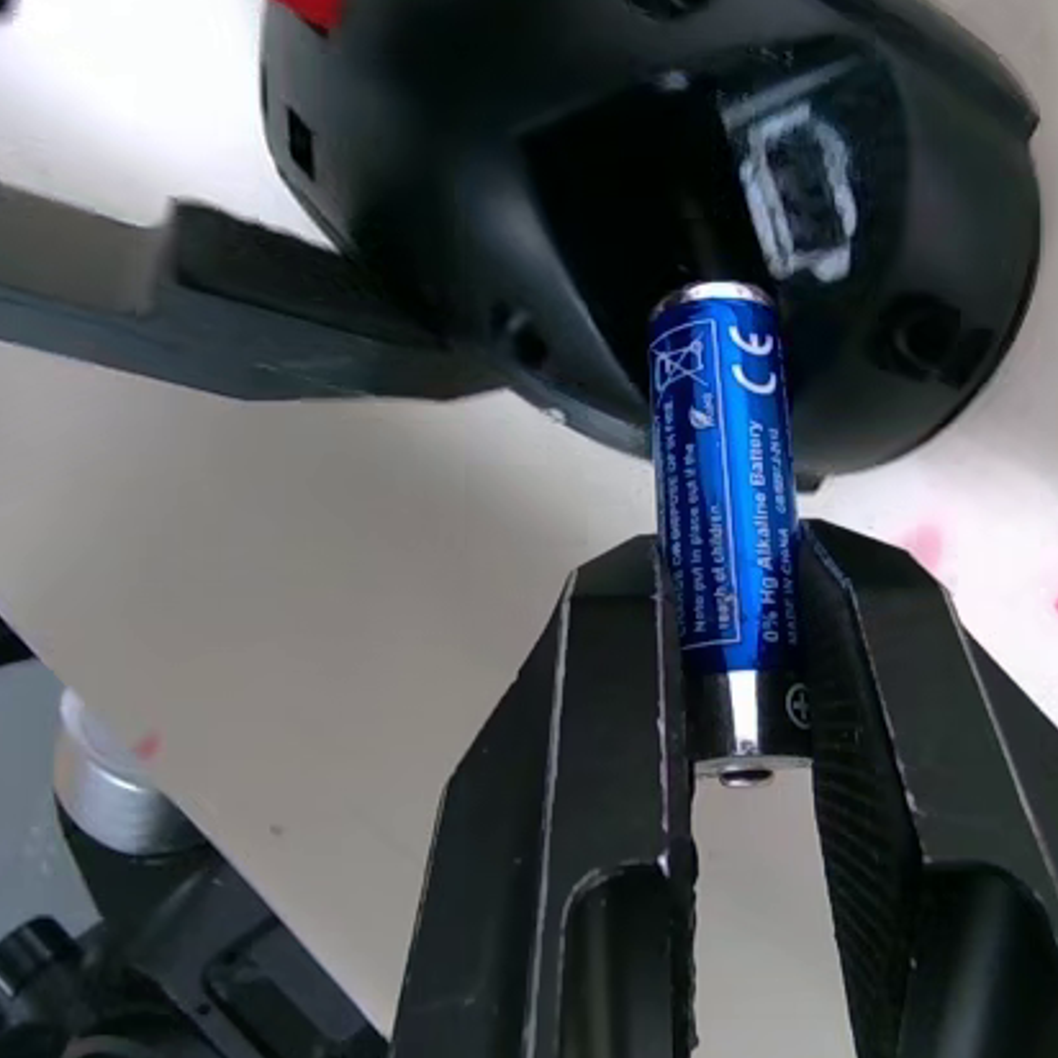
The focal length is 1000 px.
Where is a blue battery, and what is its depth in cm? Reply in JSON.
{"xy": [722, 491], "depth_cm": 9.4}
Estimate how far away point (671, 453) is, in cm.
9.9
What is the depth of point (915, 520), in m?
0.123
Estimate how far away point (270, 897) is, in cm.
18.6
